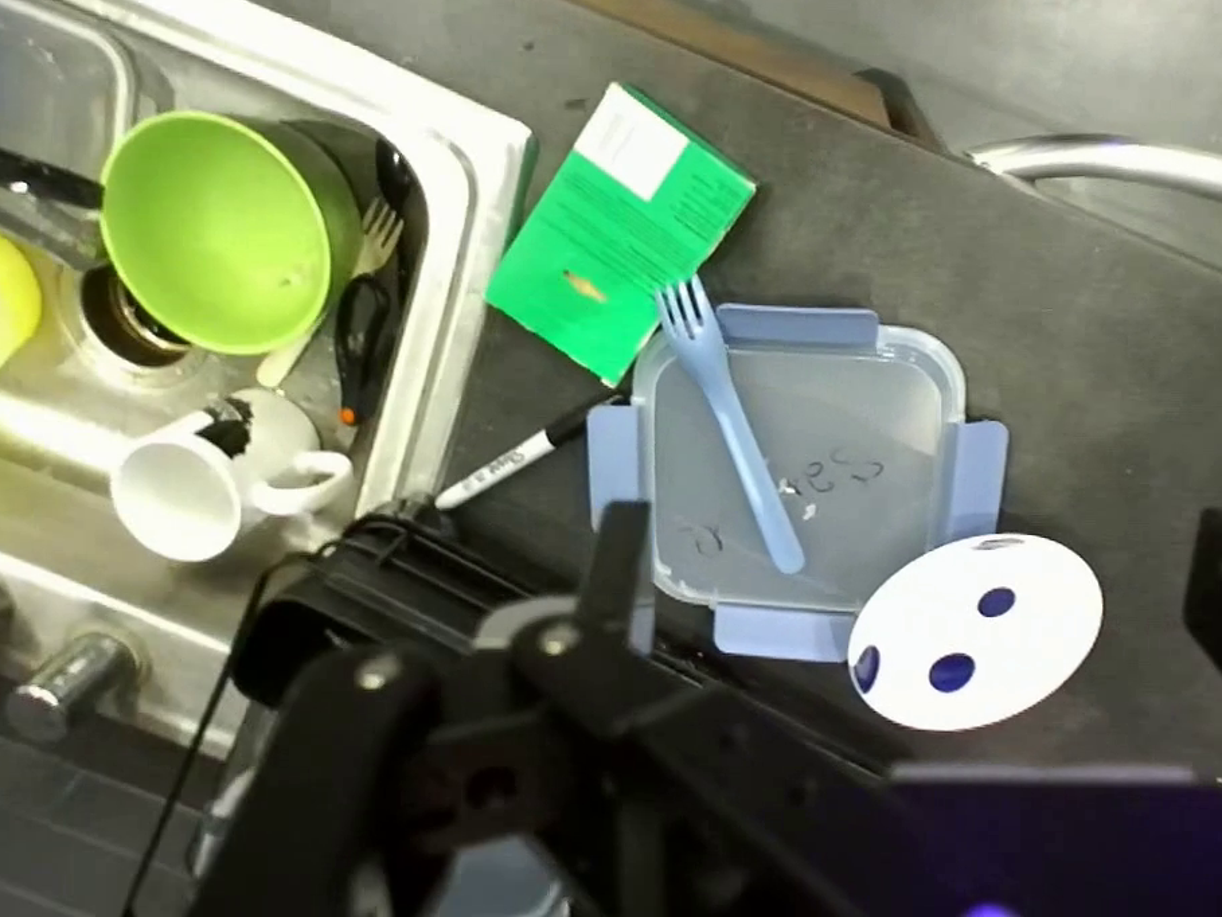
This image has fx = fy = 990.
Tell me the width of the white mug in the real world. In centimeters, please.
I'd say 7.7 cm.

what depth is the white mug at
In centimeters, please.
About 60.1 cm.

